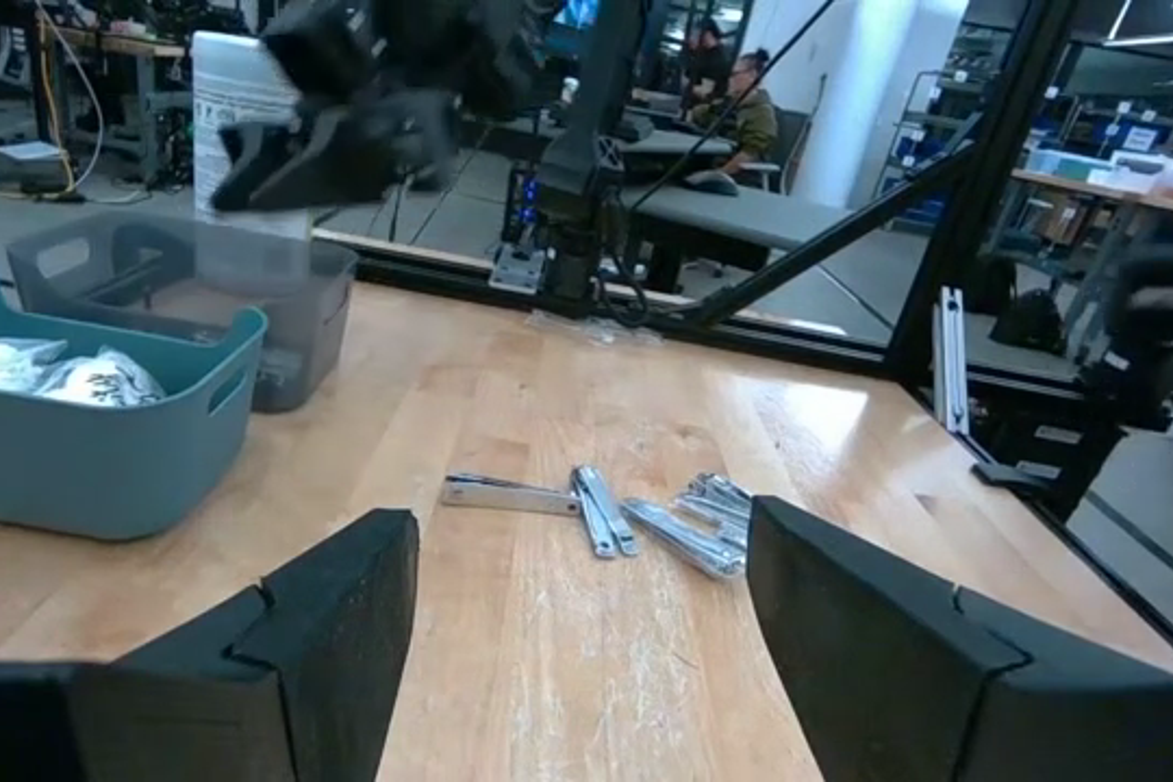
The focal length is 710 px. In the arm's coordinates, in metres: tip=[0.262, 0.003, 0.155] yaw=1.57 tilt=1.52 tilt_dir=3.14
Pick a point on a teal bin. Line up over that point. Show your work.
Teal bin: pixel (11, 457)
Spot straight below the gripper: below the picture
Offset right in the picture ≈ -0.209 m
Offset up in the picture ≈ 0.167 m
Picture right, in the arm's axes = (cos(yaw), sin(yaw)) = (cos(1.57), sin(1.57)) = (0.001, 1.000)
Picture up, in the arm's axes = (-sin(yaw), cos(yaw)) = (-1.000, 0.001)
Move = offset right × picture right + offset up × picture up = -0.209 × (0.001, 1.000) + 0.167 × (-1.000, 0.001) = (-0.167, -0.209) m
Goal = tip + move = (0.262, 0.003) + (-0.167, -0.209) = (0.095, -0.206) m
Length of the move = √((-0.167)² + (-0.209)²) = 0.268 m
Lined up before the move (within 0.02 m)? 0.268 ≥ 0.02, so no
